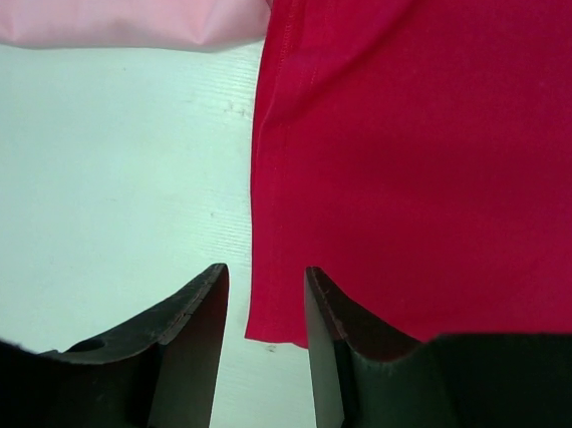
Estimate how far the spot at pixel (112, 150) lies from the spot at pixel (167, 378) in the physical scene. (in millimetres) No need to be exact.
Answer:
280 mm.
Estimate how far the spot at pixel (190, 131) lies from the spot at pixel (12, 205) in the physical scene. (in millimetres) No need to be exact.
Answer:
185 mm.
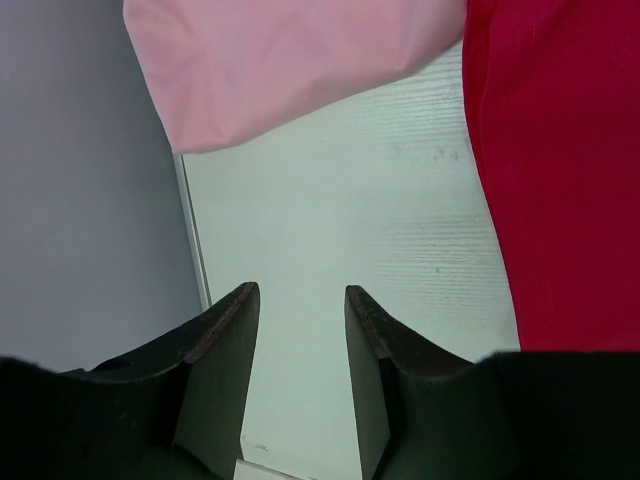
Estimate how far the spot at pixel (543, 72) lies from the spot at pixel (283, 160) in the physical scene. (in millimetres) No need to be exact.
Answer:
186 mm.
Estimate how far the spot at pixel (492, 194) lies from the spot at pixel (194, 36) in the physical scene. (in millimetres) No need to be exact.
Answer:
247 mm.
